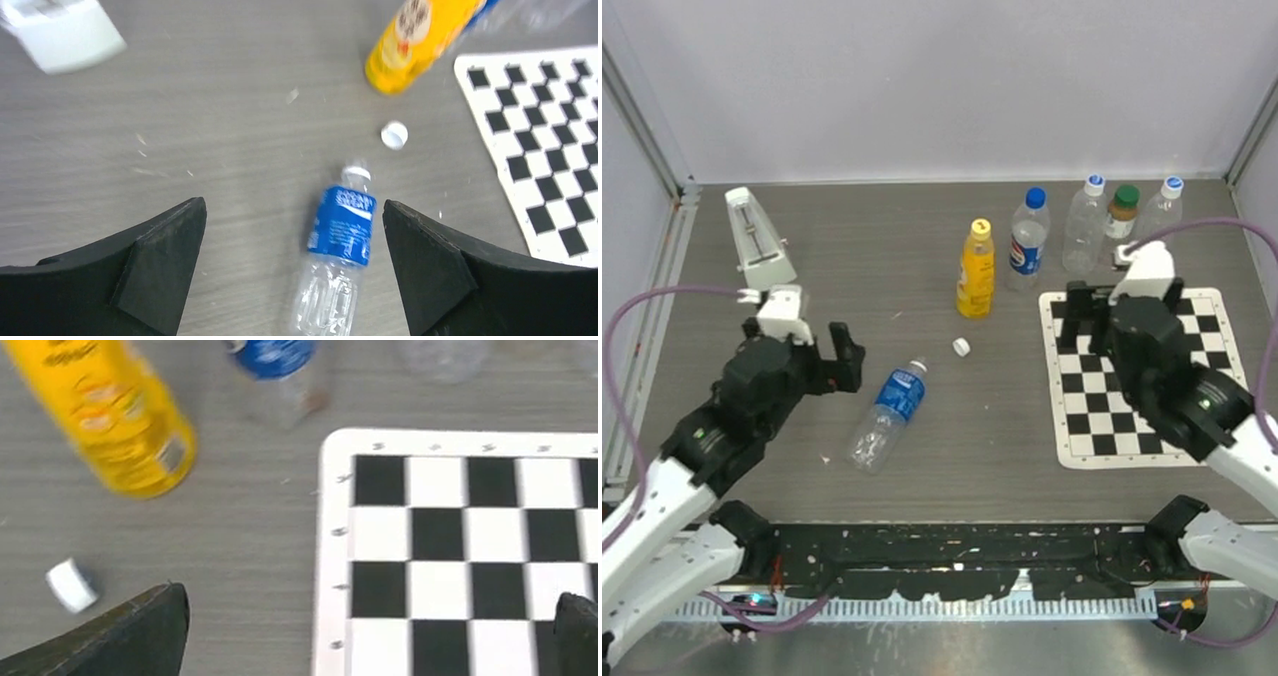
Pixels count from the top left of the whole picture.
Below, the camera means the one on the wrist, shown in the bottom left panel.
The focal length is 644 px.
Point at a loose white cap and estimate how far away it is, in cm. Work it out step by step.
Position in the image: (73, 584)
Opposite edges: (55, 564), (84, 608)
Size in pixels = √((84 − 55)² + (608 − 564)²) = 53 px
True size ≈ 3.2 cm
Distance = focal length × true size / size in pixels = 644 × 3.2 / 53 = 38.9 cm
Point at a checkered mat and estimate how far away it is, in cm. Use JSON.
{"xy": [501, 644], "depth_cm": 38.9}
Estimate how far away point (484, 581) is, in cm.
40.3
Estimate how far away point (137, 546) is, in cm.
41.5
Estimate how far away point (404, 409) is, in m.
0.450
